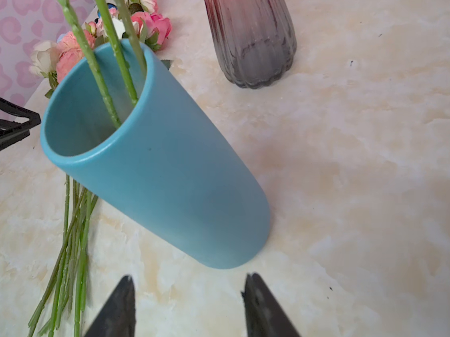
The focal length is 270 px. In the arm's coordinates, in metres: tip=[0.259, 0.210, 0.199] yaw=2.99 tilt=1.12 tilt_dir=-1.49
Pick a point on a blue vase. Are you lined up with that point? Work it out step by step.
Blue vase: at (164, 168)
Where the gripper would land, going straight down: (279, 315)
Offset right in the image ~ -0.014 m
Offset up in the image ~ 0.052 m
Image right, in the arm's axes = (cos(yaw), sin(yaw)) = (cos(2.99), sin(2.99)) = (-0.989, 0.151)
Image up, in the arm's axes = (-sin(yaw), cos(yaw)) = (-0.151, -0.989)
Move = offset right * image right + offset up * image up = -0.014 * (-0.989, 0.151) + 0.052 * (-0.151, -0.989) = (0.006, -0.054) m
Target = tip + move = (0.259, 0.210) + (0.006, -0.054) = (0.265, 0.156) m
Distance to move = sqrt(0.006**2 + (-0.054)**2) = 0.054 m
Lined up (within 0.02 m)? 0.054 >= 0.02, so no
